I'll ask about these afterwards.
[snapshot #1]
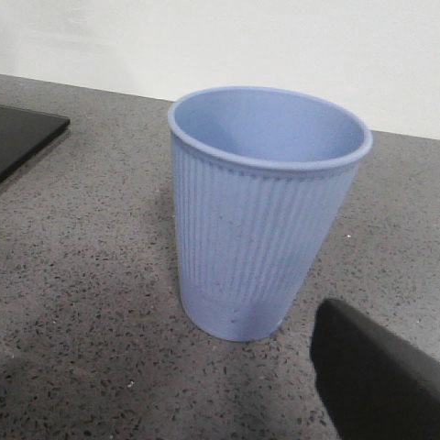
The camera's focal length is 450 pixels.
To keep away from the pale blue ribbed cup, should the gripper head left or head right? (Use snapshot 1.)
Left.
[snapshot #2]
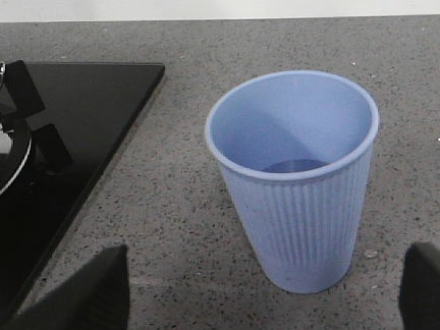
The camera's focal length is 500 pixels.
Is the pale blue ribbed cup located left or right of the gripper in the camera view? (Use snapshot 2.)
Right.
